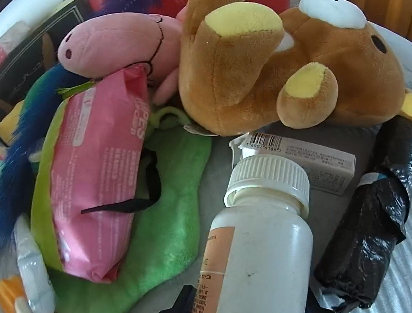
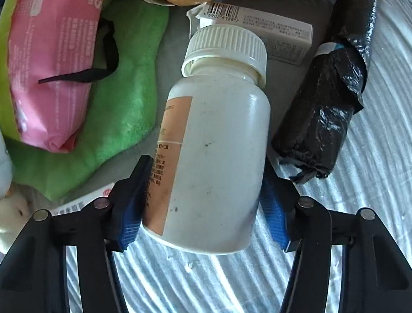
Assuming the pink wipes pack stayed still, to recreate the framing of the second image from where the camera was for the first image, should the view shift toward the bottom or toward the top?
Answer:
toward the bottom
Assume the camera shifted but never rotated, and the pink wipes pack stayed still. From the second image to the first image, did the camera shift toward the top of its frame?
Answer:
yes
